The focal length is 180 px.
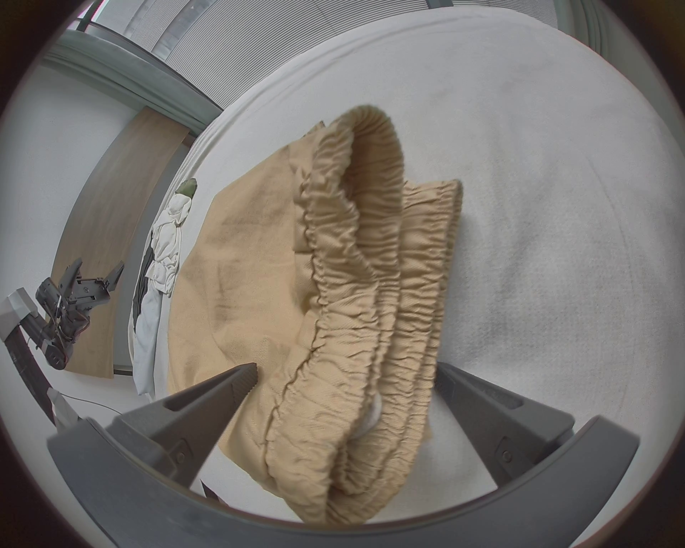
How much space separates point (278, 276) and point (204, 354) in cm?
8.4

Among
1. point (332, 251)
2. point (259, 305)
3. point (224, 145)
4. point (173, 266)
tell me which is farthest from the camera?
point (224, 145)

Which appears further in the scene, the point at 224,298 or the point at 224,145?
the point at 224,145

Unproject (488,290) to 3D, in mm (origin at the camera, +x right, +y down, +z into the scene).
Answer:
(66, 7, 69)

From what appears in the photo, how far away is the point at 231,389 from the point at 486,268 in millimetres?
126

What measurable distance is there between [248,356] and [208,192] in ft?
1.183

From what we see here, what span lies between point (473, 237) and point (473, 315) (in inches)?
1.46

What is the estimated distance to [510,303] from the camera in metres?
0.063

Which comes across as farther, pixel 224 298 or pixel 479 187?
pixel 224 298

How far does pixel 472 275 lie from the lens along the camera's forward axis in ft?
0.244

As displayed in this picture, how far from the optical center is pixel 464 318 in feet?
0.237

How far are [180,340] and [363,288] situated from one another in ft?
0.526

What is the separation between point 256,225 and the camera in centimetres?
12.2

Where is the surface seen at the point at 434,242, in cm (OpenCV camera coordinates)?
(3.6, -1.3, 6.7)

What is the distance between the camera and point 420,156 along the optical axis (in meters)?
0.101

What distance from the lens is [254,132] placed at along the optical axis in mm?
269

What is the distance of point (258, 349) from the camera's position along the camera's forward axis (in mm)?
92

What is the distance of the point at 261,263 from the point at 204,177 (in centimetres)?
44.4

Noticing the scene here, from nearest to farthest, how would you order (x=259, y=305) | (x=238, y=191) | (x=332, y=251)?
(x=332, y=251) < (x=259, y=305) < (x=238, y=191)

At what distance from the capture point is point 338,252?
60 mm

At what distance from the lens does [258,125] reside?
0.893ft

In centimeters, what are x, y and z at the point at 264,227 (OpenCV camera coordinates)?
(-5.4, -3.3, 12.1)

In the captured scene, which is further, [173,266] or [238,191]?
[173,266]
